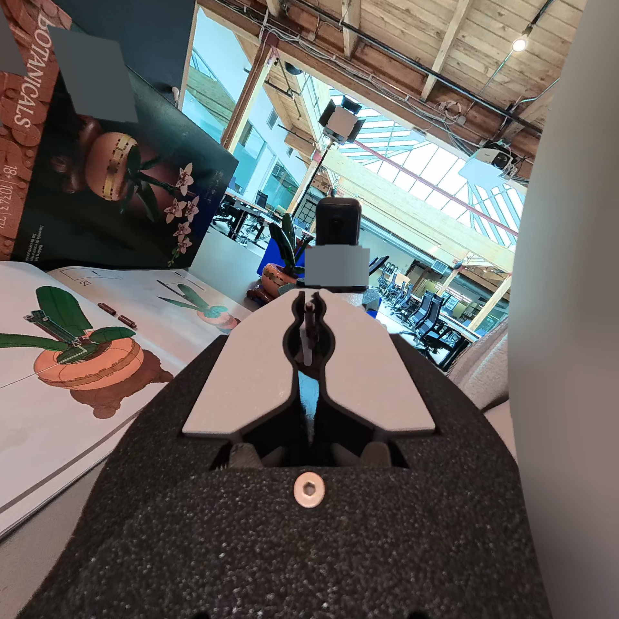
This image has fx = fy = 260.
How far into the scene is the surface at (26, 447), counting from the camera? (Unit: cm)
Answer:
12.1
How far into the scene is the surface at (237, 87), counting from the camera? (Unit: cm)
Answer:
472.2
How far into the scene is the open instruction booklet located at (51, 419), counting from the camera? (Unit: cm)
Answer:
13.6
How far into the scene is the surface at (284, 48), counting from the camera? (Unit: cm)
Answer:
385.1
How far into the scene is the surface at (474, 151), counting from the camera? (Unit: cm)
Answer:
369.1
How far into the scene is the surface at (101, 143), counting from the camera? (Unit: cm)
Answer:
22.2
